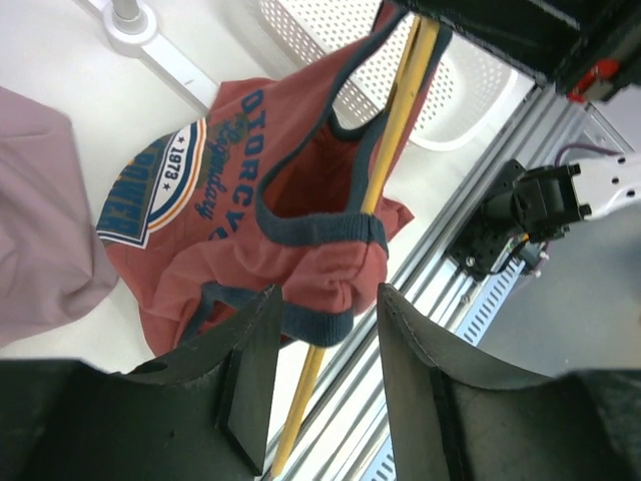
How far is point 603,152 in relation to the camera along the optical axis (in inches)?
25.62

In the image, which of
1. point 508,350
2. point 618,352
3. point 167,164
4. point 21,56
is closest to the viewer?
point 167,164

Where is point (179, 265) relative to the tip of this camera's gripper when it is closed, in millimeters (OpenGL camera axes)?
(-130, -2, -198)

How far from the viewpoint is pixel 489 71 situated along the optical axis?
558 mm

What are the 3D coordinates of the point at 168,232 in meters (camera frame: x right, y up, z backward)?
(-0.153, 0.008, -0.382)

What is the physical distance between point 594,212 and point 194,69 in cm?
47.8

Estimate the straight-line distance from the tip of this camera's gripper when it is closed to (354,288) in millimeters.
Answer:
20

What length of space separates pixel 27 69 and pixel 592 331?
0.834m

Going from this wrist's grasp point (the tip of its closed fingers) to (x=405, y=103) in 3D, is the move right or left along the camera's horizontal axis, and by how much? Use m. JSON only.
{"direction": "right", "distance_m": 0.035}

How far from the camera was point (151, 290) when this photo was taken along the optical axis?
0.377m

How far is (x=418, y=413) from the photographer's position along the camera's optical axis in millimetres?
79

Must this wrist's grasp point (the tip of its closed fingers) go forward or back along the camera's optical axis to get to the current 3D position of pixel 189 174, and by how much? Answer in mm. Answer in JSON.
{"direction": "forward", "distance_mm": 239}

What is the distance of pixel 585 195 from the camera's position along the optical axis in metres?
0.421

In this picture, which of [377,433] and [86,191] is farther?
[377,433]

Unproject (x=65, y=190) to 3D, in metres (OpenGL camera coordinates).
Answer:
(-0.274, 0.053, -0.408)

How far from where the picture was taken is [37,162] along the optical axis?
0.403 m

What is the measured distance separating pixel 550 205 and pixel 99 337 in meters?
0.514

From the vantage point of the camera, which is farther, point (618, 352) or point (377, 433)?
point (618, 352)

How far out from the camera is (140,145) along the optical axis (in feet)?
1.461

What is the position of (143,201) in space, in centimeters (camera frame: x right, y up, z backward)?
(-17.7, 3.8, -37.8)

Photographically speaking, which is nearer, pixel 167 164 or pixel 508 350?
pixel 167 164

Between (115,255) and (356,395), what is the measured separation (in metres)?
0.318

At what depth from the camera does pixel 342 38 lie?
1.785 ft

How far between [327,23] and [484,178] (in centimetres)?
32.0

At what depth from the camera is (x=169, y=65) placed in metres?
0.451

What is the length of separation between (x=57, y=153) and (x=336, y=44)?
1.219ft

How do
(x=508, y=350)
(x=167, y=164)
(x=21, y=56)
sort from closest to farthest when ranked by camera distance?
1. (x=167, y=164)
2. (x=21, y=56)
3. (x=508, y=350)
